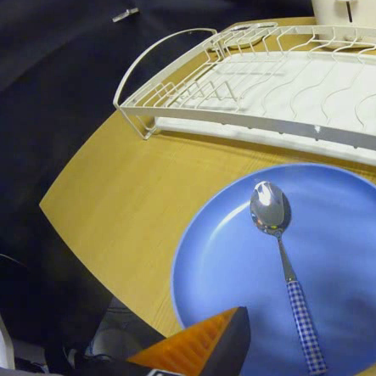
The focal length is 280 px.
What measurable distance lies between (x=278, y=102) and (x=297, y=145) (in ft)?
0.383

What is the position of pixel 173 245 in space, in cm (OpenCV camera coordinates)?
(-1.8, 6.8, 29.4)

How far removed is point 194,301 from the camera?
22.1cm

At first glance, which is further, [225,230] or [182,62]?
[182,62]

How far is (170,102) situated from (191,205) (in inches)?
9.85

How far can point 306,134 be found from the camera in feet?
0.682

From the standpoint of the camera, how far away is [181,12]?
2.800ft

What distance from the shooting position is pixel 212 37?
46.0cm

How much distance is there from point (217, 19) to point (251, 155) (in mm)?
819

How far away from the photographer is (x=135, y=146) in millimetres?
471

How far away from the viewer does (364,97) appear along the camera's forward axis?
273 mm

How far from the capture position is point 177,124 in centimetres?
41.4

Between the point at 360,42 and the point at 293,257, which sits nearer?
the point at 293,257

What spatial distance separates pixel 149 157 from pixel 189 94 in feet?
0.506

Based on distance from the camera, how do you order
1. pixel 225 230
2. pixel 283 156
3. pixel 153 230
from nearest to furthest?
pixel 225 230 < pixel 283 156 < pixel 153 230

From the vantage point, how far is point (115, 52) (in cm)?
88.2

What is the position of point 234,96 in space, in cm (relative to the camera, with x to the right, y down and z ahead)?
(5.9, -15.6, 39.5)
